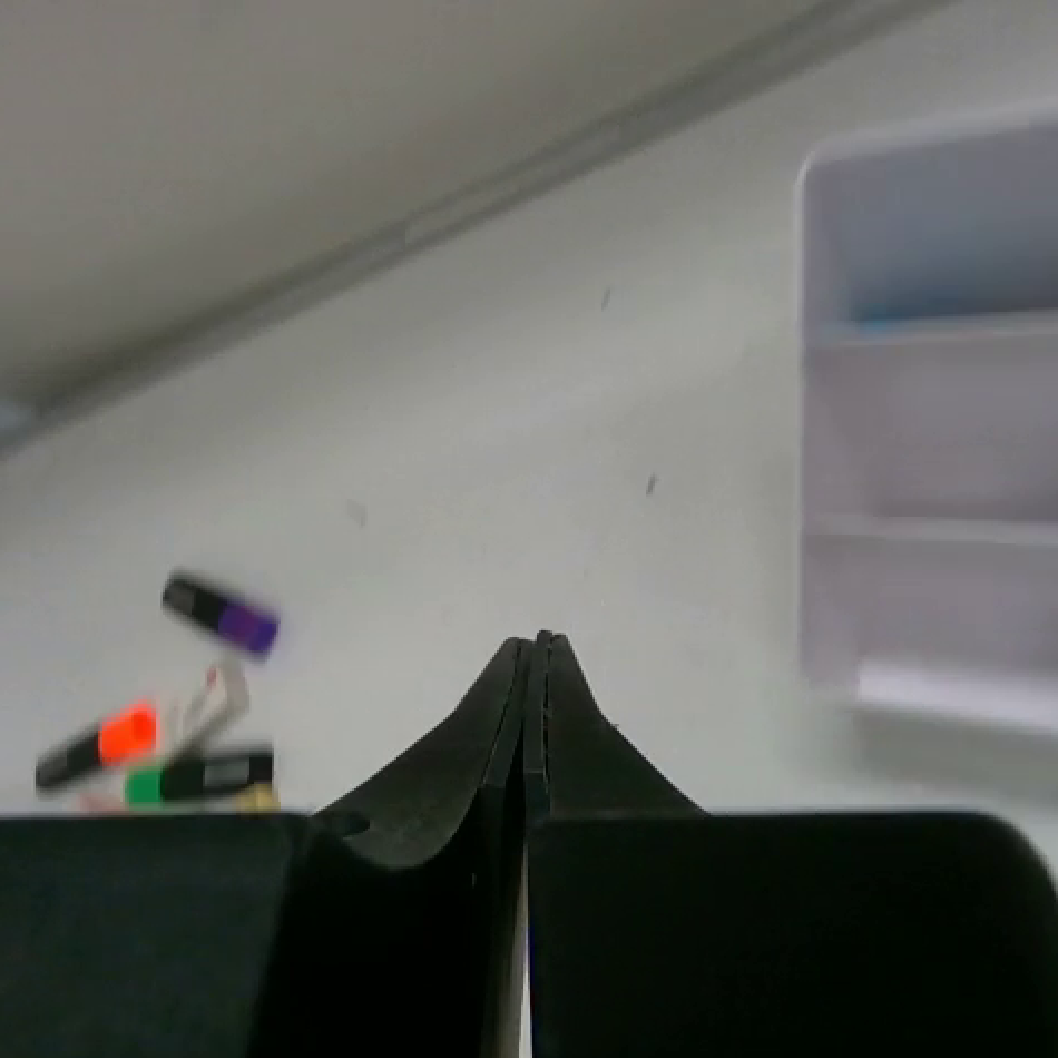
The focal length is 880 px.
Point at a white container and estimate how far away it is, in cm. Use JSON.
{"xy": [990, 513], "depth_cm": 30.9}
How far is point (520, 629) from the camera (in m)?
0.42
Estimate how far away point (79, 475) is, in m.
0.67
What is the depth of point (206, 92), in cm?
47.0
